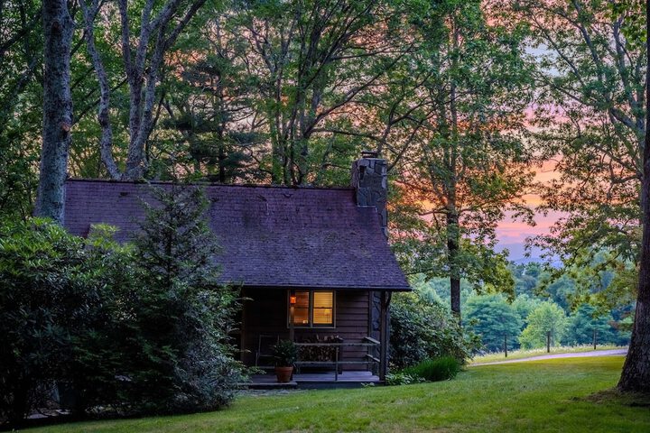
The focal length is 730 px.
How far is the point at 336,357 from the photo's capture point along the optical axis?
18.5 metres

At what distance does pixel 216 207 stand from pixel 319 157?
10.00 metres

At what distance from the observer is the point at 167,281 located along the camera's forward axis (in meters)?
13.2

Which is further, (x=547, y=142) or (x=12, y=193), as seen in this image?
(x=547, y=142)

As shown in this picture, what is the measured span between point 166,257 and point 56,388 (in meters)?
3.70

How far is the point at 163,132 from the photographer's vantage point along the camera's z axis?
38188 millimetres

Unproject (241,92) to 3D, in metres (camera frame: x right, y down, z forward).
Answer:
(-3.94, -5.86, 34.38)

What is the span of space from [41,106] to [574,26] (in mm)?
22343

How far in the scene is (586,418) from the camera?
30.9 feet

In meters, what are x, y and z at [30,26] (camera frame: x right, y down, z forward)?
(-10.19, -6.57, 25.19)

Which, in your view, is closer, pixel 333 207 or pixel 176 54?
pixel 333 207

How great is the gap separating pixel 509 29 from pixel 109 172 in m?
16.5

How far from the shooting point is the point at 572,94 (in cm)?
2941

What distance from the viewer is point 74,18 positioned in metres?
29.8

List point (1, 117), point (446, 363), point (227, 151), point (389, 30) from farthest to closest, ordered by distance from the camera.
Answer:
point (227, 151)
point (389, 30)
point (1, 117)
point (446, 363)

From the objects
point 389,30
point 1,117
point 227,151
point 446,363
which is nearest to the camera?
point 446,363

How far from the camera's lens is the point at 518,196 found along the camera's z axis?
31.3 metres

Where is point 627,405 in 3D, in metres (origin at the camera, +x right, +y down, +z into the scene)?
(4.09, 2.55, 9.83)

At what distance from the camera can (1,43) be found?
1026 inches

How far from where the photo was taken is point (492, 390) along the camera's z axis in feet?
41.2

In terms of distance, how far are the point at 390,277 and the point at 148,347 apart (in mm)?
7714

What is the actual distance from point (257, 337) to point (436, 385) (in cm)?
662
